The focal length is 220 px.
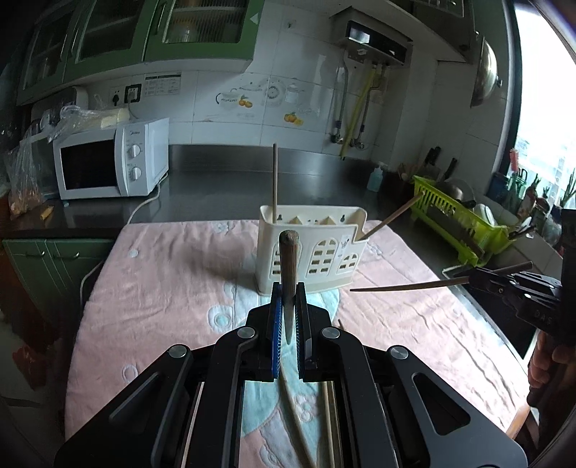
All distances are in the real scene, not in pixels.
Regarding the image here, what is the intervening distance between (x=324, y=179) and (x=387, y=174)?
0.35 meters

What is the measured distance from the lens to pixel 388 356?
0.06m

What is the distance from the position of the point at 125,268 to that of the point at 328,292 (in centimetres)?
40.5

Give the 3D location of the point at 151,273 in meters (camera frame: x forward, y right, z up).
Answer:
(0.357, -0.264, -0.077)

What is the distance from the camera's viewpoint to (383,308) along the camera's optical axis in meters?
0.38

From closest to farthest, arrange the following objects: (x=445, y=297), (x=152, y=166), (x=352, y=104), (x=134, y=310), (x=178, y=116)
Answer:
(x=134, y=310), (x=445, y=297), (x=152, y=166), (x=178, y=116), (x=352, y=104)

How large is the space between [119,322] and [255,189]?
2.183ft

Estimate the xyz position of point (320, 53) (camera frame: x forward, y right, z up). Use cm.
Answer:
(81.2, 14.5, 87.0)

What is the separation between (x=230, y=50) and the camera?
495 millimetres

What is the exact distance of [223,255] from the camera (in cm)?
44.8

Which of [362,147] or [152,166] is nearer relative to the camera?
[152,166]

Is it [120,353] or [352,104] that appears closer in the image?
[120,353]

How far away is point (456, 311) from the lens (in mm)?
384

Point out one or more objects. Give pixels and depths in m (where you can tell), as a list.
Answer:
- white microwave (112,162): 0.519 m
- dark counter (216,169): 0.986 m
- wooden chopstick (289,263)
- white utensil holder (311,252): 0.347 m
- pink cloth (162,288): 0.335 m
- green dish rack (457,220): 0.632 m

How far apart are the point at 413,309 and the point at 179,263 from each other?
0.48 meters

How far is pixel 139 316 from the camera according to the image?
10.75 inches

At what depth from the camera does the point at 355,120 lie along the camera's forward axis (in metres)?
1.03

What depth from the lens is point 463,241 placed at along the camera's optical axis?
0.60m
